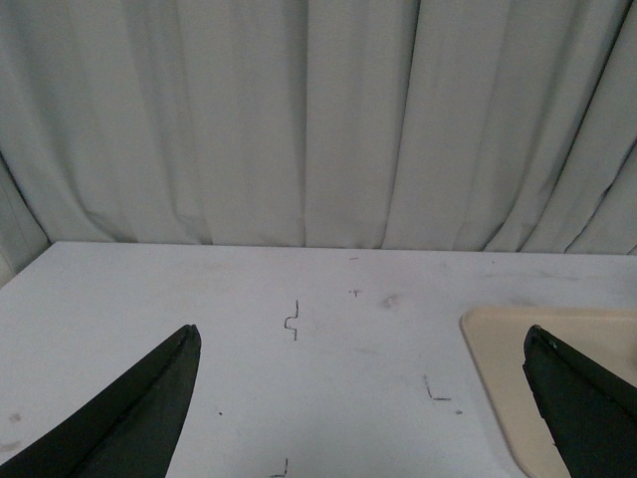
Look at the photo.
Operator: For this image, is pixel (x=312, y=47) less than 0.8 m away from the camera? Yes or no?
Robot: Yes
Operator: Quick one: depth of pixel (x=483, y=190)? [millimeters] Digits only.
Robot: 562
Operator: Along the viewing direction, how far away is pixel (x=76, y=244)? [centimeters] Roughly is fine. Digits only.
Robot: 64
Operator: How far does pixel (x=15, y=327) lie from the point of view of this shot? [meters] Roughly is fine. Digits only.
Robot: 0.48
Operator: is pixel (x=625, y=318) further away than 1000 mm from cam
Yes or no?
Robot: No
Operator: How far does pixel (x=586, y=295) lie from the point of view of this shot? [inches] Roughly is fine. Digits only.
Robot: 21
